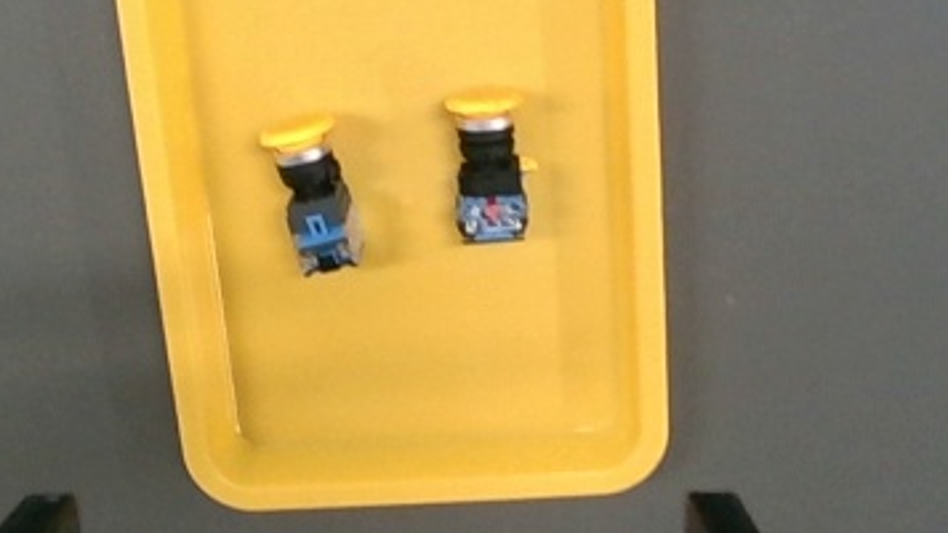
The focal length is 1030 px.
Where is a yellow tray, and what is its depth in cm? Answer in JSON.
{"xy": [443, 369], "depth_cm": 58.0}
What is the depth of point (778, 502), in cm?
58.9
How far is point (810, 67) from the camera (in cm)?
53.2
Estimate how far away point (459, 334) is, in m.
0.57
